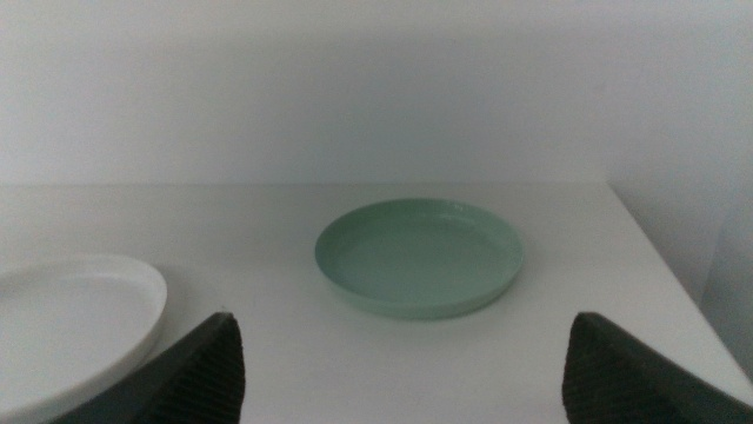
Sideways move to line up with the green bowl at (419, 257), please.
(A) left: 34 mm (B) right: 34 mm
B
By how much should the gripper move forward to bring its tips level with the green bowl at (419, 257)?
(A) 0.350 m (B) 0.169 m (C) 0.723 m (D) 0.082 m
A
